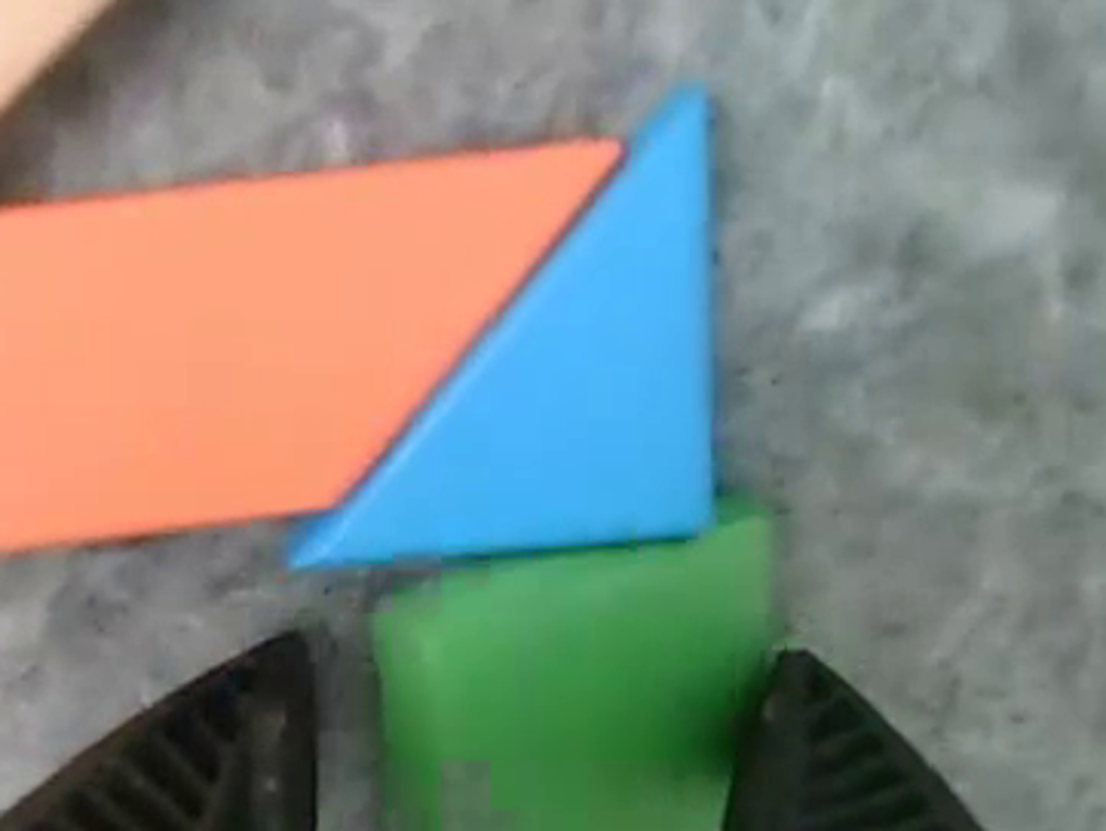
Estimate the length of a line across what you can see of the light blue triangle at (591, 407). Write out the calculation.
Actual span ~ 2.4 cm
Opposite edges: (493, 324), (713, 510)
Apparent span = sqrt((713 - 493)**2 + (510 - 324)**2) = 288 px
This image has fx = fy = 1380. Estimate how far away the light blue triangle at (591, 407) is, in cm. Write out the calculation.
Distance = focal length * actual span / apparent span = 1380 * 2.4 / 288 = 11.5 cm
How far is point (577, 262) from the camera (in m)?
0.10
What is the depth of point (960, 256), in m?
0.12
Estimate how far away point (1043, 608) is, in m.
0.13
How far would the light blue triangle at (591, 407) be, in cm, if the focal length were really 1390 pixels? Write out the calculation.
Distance = focal length * actual span / apparent span = 1390 * 2.4 / 288 = 11.6 cm
